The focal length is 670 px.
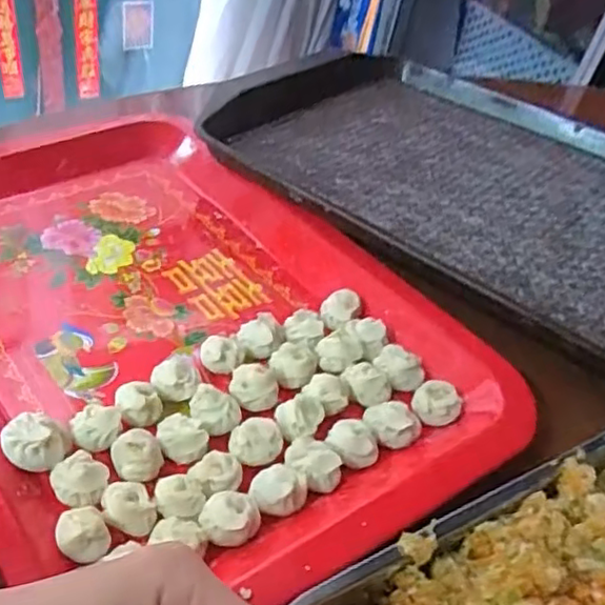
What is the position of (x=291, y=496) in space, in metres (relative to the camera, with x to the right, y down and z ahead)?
(-0.007, 0.087, 0.298)

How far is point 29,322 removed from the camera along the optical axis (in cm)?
37.0

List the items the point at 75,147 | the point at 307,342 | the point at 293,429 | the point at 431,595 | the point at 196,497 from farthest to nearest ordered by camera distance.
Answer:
the point at 75,147, the point at 307,342, the point at 293,429, the point at 196,497, the point at 431,595

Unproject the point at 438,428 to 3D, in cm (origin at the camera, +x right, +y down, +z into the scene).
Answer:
(6.5, 6.6, 36.0)

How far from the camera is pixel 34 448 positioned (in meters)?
0.283

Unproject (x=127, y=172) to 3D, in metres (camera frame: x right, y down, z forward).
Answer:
(-0.135, -0.098, 0.500)

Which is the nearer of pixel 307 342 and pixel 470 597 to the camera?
pixel 470 597

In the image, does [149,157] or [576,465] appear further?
[149,157]

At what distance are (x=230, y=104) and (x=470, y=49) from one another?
870 mm

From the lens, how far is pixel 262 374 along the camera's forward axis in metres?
0.347

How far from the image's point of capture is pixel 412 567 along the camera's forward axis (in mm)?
260

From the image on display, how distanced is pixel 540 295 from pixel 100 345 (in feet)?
0.869

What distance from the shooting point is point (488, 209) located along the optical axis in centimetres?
51.0

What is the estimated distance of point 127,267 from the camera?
422 millimetres

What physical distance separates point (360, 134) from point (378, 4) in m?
0.897

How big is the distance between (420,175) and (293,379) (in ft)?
0.767

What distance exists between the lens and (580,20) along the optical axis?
3.886ft

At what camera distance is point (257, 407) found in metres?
0.343

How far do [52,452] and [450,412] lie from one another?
0.202 meters

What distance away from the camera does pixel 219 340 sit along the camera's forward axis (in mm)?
365

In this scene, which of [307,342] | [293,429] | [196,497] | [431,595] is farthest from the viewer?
[307,342]

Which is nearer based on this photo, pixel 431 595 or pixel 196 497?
pixel 431 595

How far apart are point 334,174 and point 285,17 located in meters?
1.060
